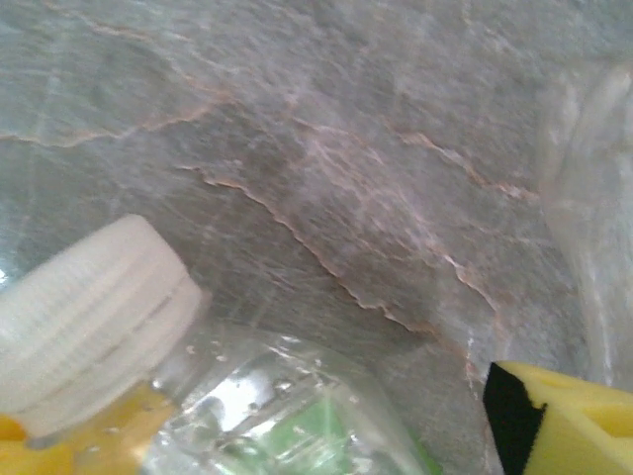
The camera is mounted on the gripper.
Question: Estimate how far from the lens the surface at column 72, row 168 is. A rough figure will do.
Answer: 3 inches.

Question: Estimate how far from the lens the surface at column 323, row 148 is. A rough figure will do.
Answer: 4 inches.

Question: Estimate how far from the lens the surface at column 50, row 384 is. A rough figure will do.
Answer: 3 inches.

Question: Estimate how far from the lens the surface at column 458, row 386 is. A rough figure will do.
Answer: 4 inches.

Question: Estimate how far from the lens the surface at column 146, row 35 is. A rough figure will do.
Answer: 3 inches.

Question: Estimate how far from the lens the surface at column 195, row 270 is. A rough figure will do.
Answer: 4 inches.

